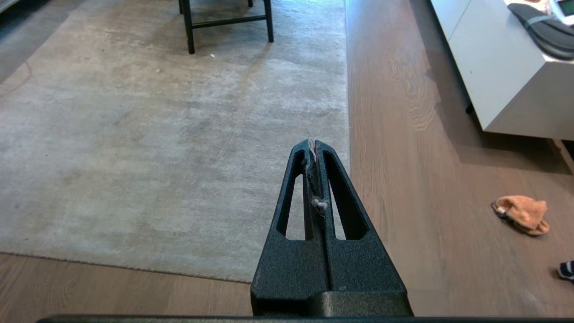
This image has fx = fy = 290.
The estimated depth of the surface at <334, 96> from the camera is 1.29 m.
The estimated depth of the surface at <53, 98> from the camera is 1.17 m.
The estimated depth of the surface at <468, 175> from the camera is 1.09 m.
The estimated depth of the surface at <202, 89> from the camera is 1.26 m.
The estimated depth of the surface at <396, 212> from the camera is 0.97 m.
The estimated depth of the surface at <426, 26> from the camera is 1.71 m.
